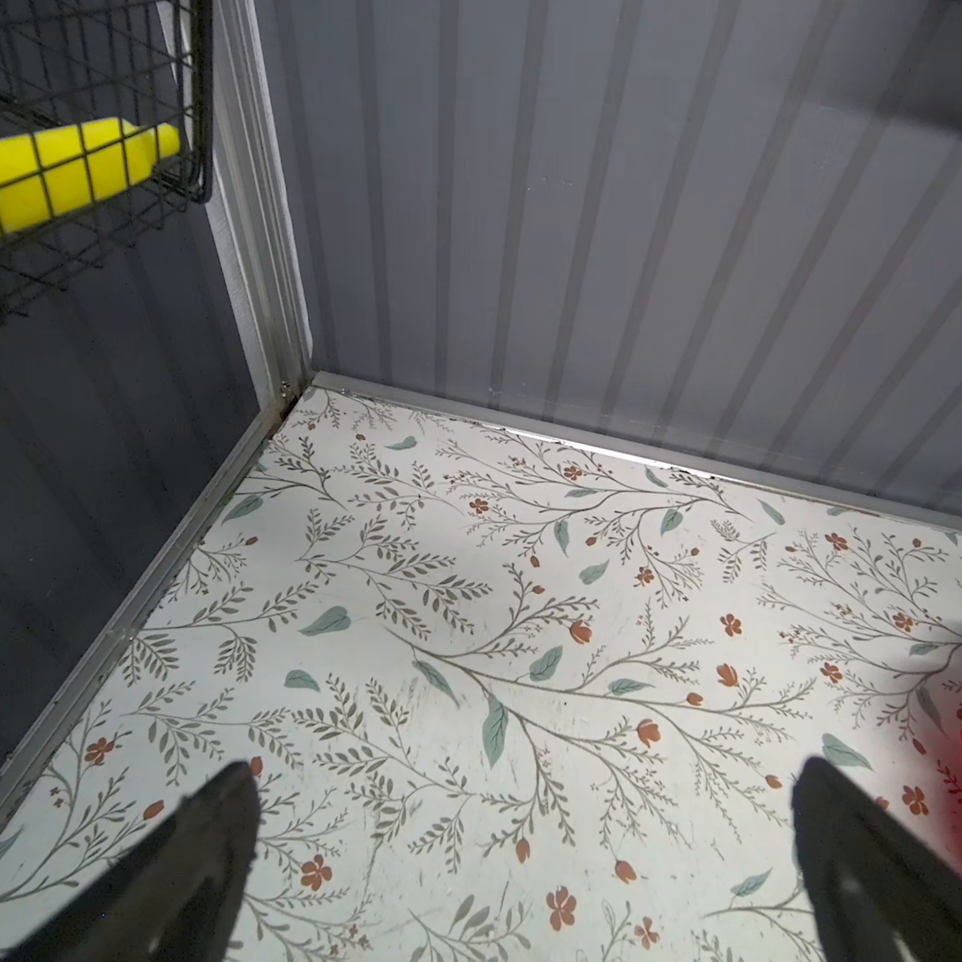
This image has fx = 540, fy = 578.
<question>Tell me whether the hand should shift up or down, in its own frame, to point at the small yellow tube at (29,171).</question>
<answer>up</answer>
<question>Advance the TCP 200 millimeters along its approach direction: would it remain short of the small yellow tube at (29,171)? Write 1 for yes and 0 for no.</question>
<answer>0</answer>
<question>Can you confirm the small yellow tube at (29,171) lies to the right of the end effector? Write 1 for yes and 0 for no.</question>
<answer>0</answer>
